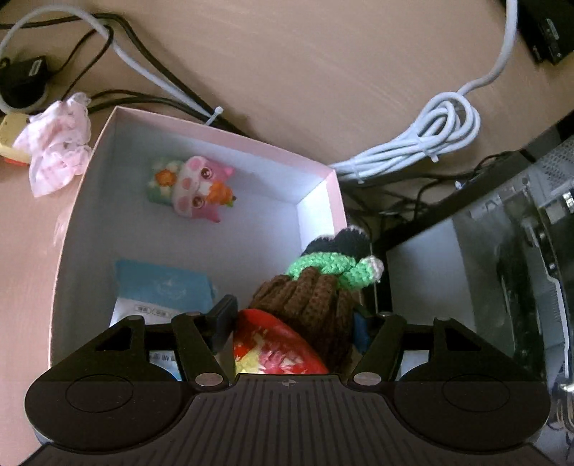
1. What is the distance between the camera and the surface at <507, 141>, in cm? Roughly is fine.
The surface at <507, 141> sits about 22 cm away.
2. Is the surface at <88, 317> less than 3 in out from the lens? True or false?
false
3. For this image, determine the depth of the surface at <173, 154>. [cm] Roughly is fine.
That's 19 cm.
